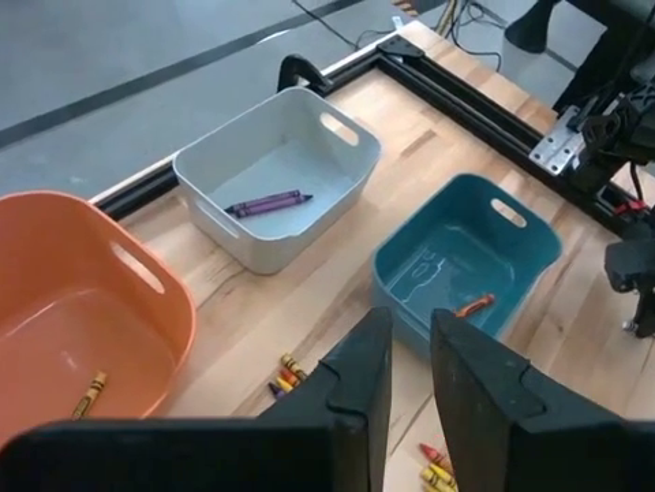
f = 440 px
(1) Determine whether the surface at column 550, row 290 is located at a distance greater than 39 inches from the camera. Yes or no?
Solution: no
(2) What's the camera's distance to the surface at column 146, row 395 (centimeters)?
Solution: 38.9 centimeters
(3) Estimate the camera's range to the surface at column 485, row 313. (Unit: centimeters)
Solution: 48.1 centimeters
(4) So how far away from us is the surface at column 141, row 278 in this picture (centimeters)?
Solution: 36.9 centimeters
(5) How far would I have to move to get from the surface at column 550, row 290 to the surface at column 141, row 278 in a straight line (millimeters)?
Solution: 452 millimeters
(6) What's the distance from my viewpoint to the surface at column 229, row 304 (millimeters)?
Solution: 450 millimeters
